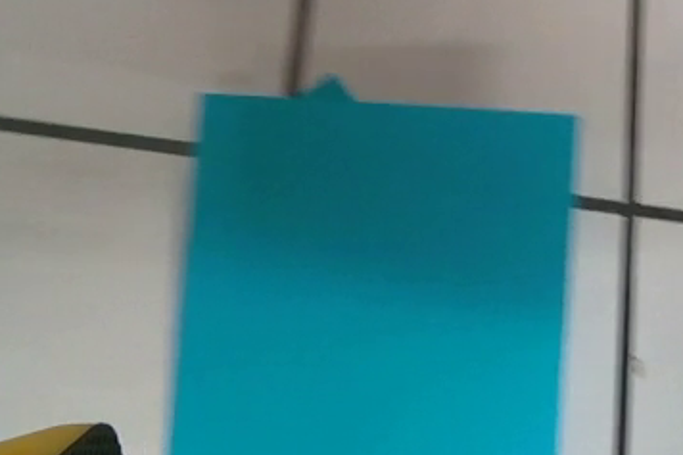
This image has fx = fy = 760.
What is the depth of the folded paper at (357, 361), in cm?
18.5
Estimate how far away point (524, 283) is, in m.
0.180
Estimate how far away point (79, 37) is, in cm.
19.9
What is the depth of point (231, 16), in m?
0.208
